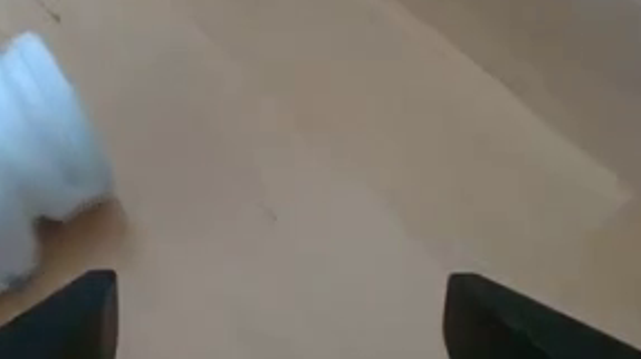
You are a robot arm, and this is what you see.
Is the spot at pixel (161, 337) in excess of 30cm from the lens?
no
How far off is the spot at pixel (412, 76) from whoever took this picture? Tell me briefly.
The z-distance from the camera to the spot at pixel (412, 76) is 19.1cm.
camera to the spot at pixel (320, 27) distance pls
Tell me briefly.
The distance between the lens and the spot at pixel (320, 27) is 19.6cm.
